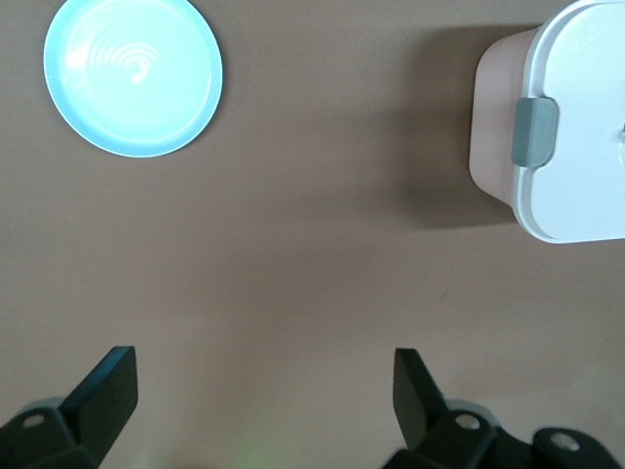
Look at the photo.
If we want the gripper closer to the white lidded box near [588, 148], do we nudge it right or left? Right
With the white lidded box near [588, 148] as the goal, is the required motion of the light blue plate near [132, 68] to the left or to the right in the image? Right
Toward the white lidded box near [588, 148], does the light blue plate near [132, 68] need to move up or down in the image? Down
